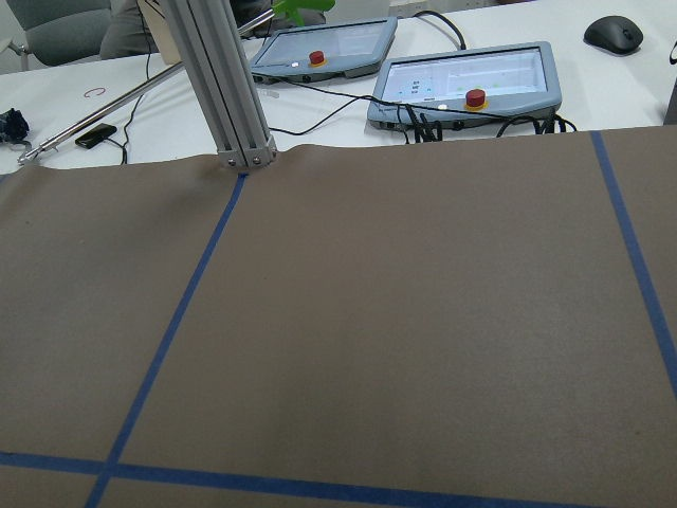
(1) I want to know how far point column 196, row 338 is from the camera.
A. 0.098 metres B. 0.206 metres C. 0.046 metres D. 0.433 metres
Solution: D. 0.433 metres
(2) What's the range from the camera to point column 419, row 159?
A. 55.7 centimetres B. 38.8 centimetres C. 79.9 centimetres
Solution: A. 55.7 centimetres
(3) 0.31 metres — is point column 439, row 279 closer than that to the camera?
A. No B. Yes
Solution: A. No
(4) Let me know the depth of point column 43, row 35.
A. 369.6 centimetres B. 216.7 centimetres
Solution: B. 216.7 centimetres
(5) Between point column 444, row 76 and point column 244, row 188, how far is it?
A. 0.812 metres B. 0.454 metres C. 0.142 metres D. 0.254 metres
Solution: B. 0.454 metres
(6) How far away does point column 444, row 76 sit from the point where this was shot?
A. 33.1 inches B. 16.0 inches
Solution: A. 33.1 inches
